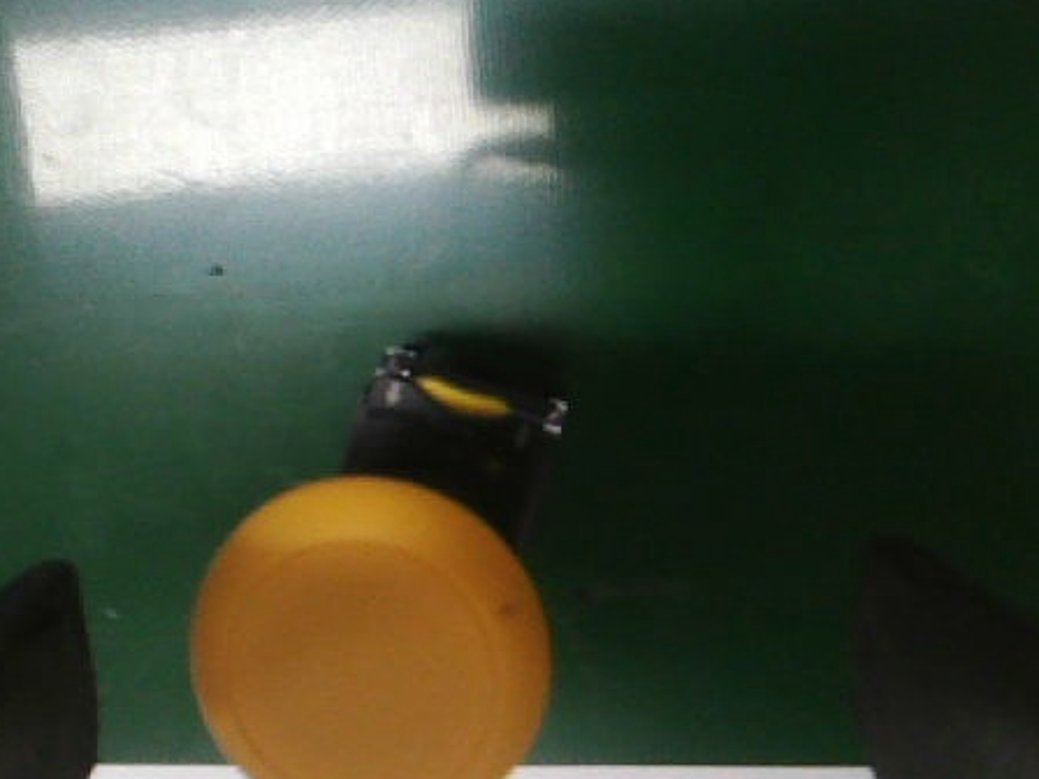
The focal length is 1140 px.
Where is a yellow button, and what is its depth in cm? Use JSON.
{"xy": [372, 643], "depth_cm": 12.6}
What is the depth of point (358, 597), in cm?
12.6
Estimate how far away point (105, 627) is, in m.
0.200
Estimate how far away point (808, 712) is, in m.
0.188
